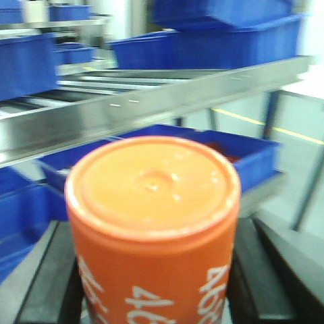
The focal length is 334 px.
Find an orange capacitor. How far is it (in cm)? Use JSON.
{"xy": [154, 230], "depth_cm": 7.5}
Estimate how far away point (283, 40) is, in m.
1.247
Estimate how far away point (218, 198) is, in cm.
8.3
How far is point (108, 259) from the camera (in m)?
0.078
